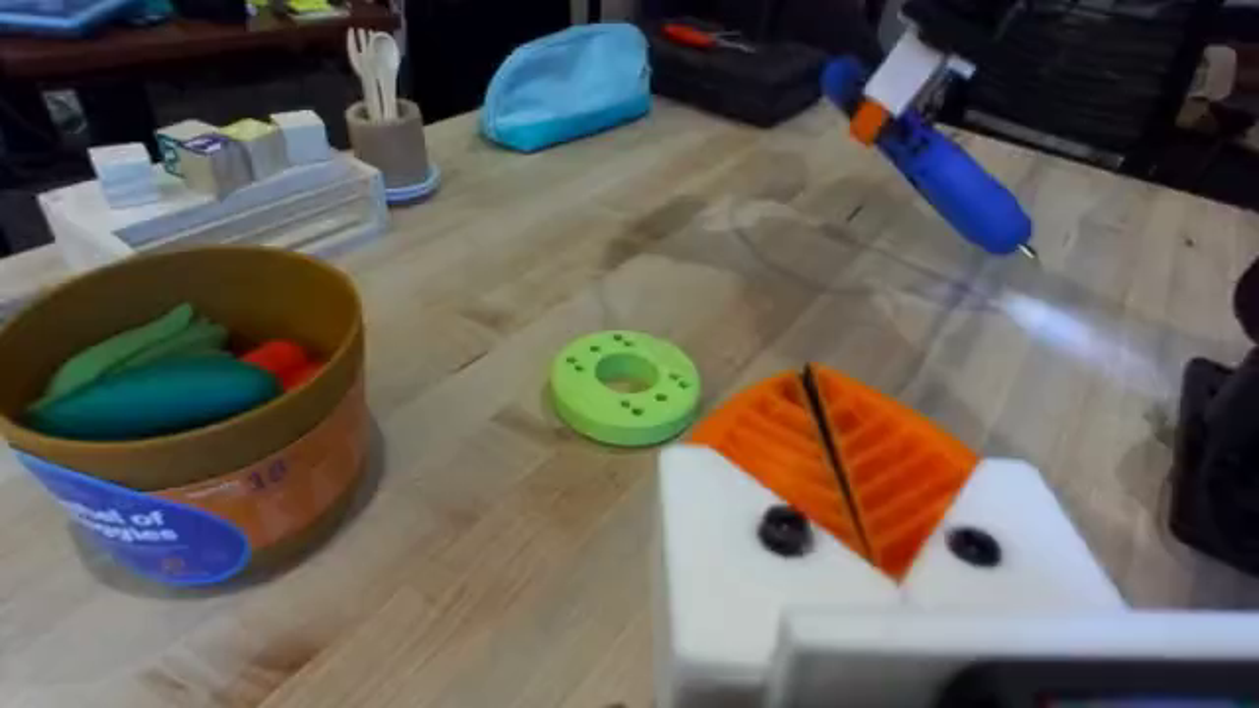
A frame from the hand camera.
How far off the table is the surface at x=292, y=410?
92 millimeters

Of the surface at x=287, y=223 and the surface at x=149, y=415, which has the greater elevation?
The surface at x=149, y=415

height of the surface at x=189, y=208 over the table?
51 millimeters

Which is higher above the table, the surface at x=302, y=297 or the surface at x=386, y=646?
The surface at x=302, y=297

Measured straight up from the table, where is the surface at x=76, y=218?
50 millimeters

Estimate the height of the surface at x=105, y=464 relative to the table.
90 millimeters

